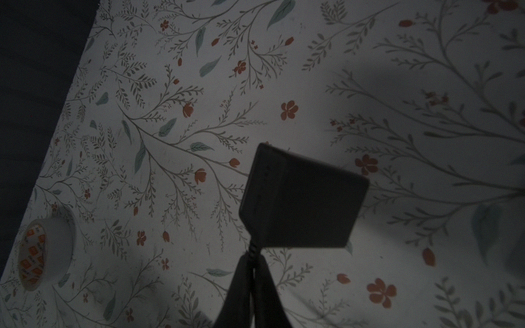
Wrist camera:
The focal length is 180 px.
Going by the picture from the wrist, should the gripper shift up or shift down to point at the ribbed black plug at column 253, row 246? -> up
